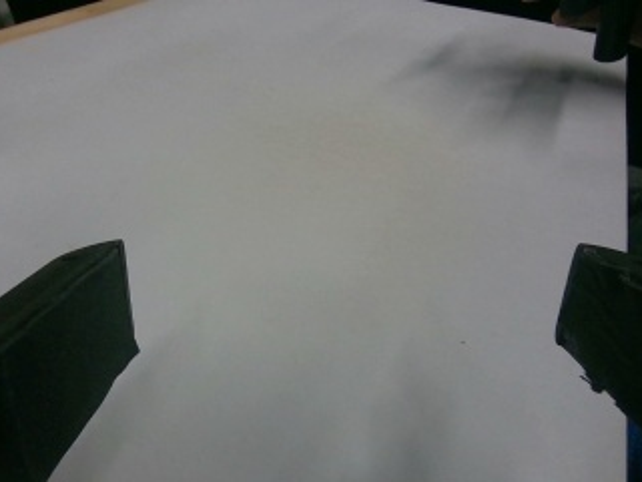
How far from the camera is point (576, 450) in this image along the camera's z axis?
0.15 meters

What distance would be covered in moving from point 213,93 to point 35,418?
12.21 inches

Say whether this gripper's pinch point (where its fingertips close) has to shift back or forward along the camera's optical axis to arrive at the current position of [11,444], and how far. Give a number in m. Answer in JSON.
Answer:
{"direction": "back", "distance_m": 0.058}

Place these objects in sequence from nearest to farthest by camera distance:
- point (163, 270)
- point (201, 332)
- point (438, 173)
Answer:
point (201, 332) < point (163, 270) < point (438, 173)

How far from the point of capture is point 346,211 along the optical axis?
239mm

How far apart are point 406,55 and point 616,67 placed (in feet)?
0.65

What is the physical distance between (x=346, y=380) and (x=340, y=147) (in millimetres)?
167

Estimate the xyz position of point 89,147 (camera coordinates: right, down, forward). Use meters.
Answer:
(-0.146, -0.059, 0.267)

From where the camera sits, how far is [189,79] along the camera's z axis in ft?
1.14

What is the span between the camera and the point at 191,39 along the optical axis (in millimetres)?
413

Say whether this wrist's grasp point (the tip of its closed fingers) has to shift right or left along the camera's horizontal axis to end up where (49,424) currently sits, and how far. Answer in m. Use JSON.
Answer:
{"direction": "left", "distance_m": 0.045}

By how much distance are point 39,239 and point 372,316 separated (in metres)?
0.16

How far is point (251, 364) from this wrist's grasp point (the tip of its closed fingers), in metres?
0.07

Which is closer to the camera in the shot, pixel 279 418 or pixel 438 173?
pixel 279 418

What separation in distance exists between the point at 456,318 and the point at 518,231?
76mm

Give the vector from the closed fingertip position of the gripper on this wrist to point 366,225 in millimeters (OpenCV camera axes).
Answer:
(19, -16, 118)

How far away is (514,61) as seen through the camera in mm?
416

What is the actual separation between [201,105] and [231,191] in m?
0.11

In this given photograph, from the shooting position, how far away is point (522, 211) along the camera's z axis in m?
0.25

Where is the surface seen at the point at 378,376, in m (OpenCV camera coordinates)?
(0.022, 0.052, 0.168)

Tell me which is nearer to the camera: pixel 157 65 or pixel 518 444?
pixel 518 444

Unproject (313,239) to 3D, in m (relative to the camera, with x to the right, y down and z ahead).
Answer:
(-0.004, -0.001, 0.221)

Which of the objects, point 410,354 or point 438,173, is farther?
point 438,173

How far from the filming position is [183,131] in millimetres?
289

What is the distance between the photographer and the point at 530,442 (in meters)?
0.15

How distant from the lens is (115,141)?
0.899ft

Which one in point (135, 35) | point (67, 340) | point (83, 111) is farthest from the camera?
point (135, 35)
